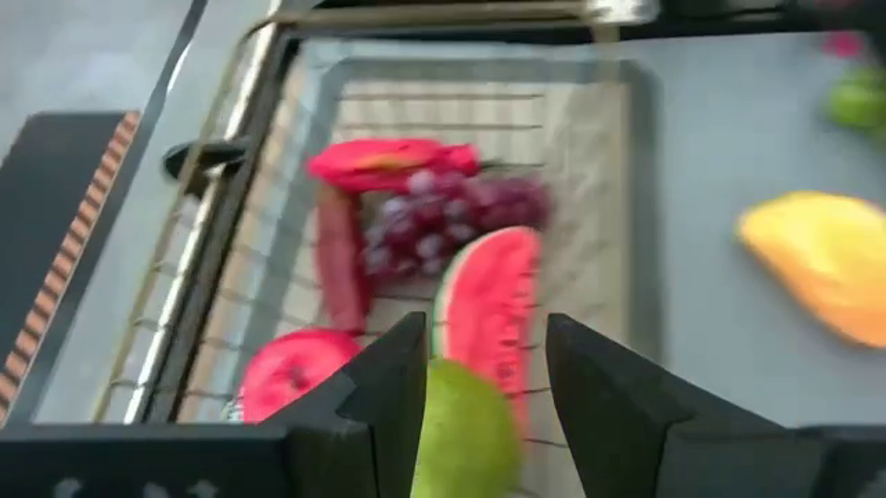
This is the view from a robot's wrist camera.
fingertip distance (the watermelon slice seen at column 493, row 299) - 14.3 centimeters.
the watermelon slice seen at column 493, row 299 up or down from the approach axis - Down.
